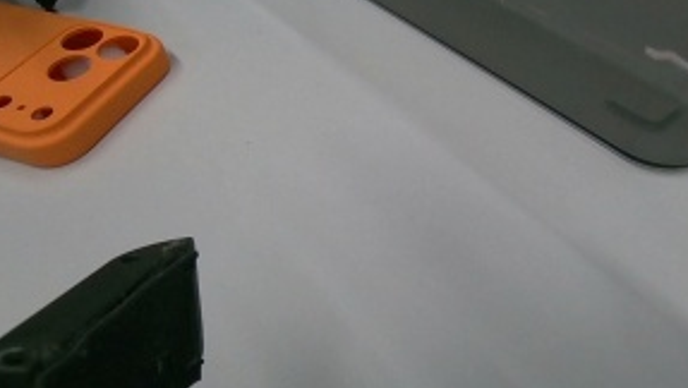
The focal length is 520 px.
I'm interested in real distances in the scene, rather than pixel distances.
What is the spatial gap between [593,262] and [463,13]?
141mm

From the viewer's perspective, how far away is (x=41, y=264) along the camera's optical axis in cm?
17.9

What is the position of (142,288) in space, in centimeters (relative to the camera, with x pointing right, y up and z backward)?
(-2.6, -1.3, -7.2)

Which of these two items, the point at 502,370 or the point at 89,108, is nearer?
the point at 502,370

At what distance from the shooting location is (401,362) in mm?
139

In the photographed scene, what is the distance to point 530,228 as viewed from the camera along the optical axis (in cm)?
16.1

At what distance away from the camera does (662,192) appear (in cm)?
16.3

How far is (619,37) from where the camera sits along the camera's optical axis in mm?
217

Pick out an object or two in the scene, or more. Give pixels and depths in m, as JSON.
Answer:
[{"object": "case", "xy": [27, 77], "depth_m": 0.223}]

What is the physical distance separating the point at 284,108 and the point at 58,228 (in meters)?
0.09

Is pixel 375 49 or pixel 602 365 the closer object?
pixel 602 365

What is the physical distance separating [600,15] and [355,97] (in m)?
0.12

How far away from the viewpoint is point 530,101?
0.20 m

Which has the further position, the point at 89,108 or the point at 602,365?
the point at 89,108

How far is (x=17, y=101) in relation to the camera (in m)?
0.21

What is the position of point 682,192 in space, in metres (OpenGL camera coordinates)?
(0.112, 0.001, -0.161)

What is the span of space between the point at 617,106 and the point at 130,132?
189 mm

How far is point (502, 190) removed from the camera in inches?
6.78
